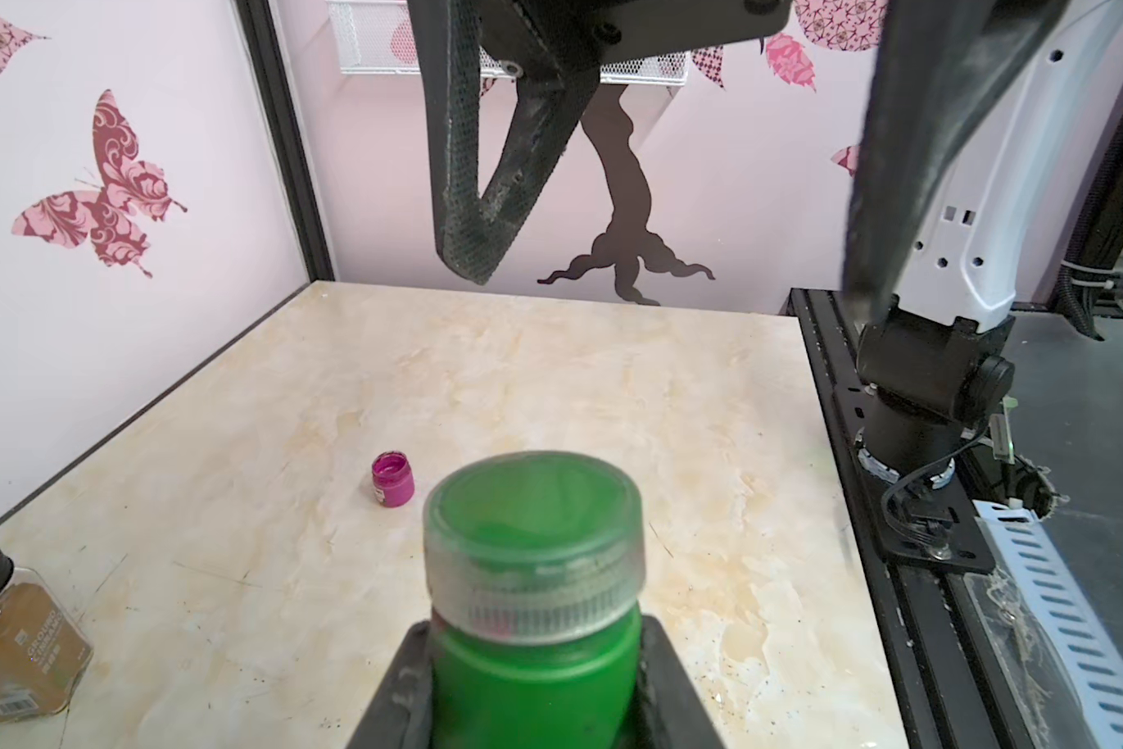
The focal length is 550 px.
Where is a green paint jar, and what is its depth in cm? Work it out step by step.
Position in the image: (531, 518)
Opposite edges: (432, 639), (639, 630)
Span in the image = √((639 − 432)² + (639 − 630)²) = 207 px
Real span ≈ 3.0 cm
Depth = focal length × real span ÷ span in the image = 550 × 3.0 ÷ 207 = 8.0 cm
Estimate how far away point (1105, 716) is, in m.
0.311
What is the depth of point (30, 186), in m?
0.531
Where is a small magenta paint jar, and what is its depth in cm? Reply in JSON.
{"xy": [389, 470], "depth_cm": 47.9}
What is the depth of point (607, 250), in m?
0.806
